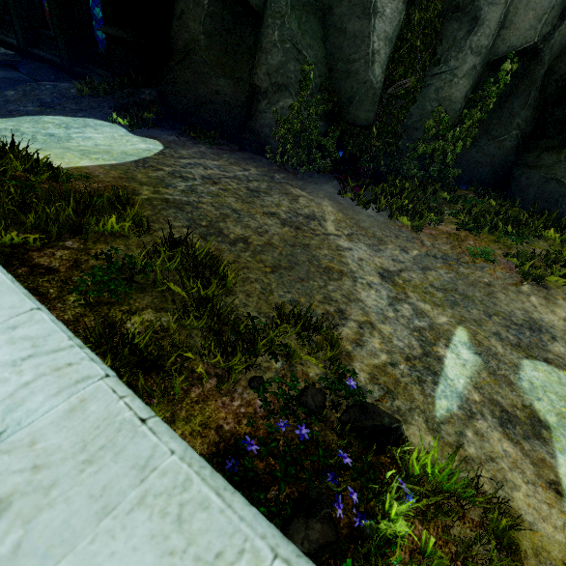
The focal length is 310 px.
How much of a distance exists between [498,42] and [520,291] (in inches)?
239

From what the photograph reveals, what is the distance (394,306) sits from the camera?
4.40 meters

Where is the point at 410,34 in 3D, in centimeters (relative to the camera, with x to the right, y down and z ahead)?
(291, -566, 705)

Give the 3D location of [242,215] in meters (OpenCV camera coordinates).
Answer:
(-0.69, -1.16, 5.42)

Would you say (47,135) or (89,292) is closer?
(89,292)

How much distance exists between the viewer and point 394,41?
22.5ft

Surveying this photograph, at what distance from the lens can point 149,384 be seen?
7.92ft

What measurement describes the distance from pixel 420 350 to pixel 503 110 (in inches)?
311

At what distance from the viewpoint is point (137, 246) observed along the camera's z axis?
377 cm

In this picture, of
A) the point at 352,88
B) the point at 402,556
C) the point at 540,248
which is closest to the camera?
the point at 402,556

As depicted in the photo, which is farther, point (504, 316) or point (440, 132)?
point (440, 132)

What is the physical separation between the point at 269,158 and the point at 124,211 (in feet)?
17.1

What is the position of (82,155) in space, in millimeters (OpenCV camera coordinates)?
(-3661, -2321, 5827)

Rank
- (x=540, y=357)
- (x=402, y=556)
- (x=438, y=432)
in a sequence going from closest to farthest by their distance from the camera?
(x=402, y=556) → (x=438, y=432) → (x=540, y=357)

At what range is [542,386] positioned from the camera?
12.1 ft

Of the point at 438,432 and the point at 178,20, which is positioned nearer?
the point at 438,432

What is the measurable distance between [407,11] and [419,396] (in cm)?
845

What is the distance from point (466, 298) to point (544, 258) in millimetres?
2514

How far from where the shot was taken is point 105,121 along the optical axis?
8747 mm

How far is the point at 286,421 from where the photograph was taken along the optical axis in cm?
237

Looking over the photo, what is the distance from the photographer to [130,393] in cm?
44

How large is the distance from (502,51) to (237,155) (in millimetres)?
6833

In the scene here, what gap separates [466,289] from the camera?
530 centimetres
